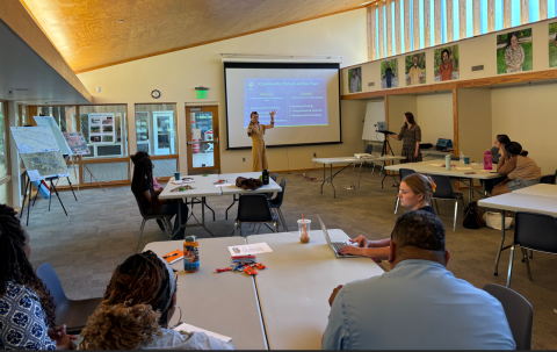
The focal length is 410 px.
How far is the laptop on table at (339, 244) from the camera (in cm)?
257.8
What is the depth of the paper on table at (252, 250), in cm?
261.3
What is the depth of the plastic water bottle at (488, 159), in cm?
589.8
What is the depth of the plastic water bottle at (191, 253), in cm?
226.4
